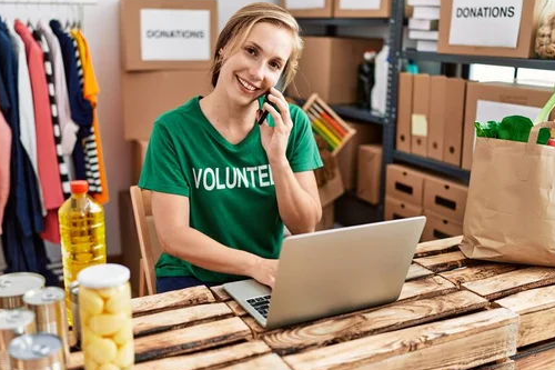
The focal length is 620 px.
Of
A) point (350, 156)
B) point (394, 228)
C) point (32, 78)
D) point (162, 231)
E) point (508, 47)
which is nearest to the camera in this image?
point (394, 228)

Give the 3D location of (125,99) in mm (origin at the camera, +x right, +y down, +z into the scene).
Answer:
(-821, -463, 3341)

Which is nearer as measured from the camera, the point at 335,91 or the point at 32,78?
the point at 32,78

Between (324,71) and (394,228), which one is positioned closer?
(394,228)

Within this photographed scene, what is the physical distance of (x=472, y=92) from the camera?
261 centimetres

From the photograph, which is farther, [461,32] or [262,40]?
[461,32]

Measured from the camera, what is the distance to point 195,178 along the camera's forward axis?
164cm

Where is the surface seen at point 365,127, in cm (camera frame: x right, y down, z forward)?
(49, -32, 347)

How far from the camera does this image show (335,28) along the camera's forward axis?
4.01 metres

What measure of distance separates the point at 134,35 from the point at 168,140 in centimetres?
185

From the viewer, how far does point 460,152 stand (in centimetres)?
274

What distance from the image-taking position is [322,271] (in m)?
1.13

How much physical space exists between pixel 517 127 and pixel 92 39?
8.78ft

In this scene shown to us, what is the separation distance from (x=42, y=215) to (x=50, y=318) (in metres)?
2.18

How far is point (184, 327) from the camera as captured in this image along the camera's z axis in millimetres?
1169

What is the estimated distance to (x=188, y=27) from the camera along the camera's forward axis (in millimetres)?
3402

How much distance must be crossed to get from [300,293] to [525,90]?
164 cm

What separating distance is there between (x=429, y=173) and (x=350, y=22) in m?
0.99

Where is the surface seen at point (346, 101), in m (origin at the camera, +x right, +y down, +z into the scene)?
(0.40, -0.48, 3.58)

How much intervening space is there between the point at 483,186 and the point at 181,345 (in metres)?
0.87

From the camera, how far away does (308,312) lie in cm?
118

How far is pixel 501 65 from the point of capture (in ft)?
8.11

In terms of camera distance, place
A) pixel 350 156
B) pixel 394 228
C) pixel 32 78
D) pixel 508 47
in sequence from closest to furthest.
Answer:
pixel 394 228 < pixel 508 47 < pixel 32 78 < pixel 350 156
